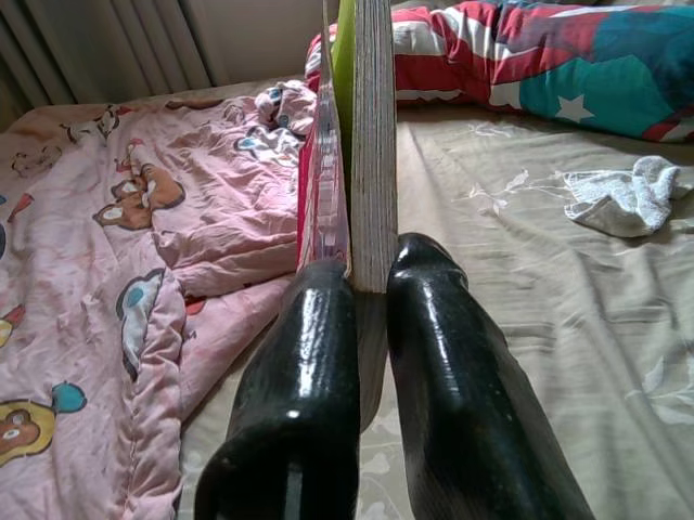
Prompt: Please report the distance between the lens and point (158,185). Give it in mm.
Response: Around 747 millimetres.

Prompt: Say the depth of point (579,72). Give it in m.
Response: Around 0.68 metres.

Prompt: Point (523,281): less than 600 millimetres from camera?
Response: Yes.

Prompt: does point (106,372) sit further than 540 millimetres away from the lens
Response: No.

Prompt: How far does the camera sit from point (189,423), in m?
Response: Around 0.42 metres.

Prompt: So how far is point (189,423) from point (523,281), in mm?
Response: Around 397 millimetres.

